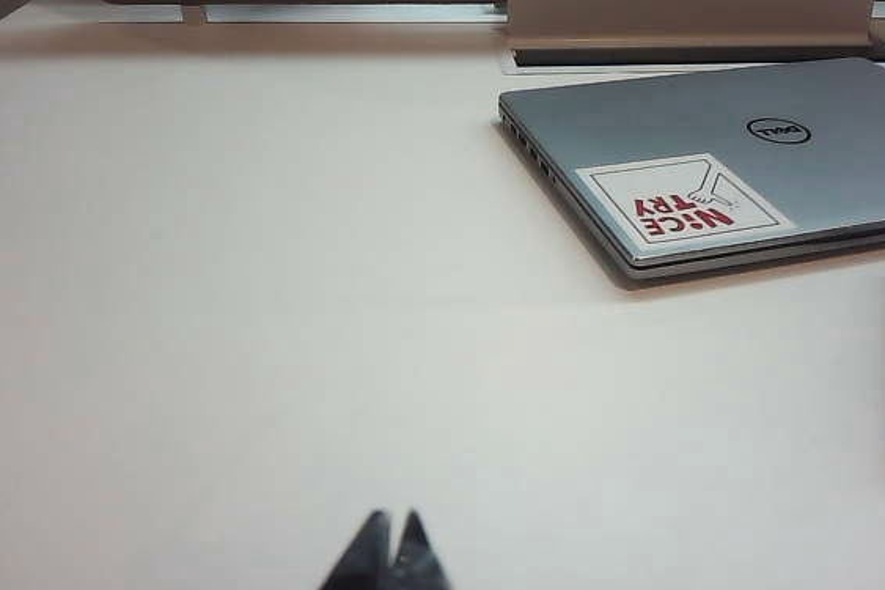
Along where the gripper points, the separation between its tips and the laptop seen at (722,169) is 34.5 cm.
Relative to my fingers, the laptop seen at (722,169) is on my right.
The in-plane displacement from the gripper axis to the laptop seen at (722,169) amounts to 16.4 cm to the right and 8.8 cm down.
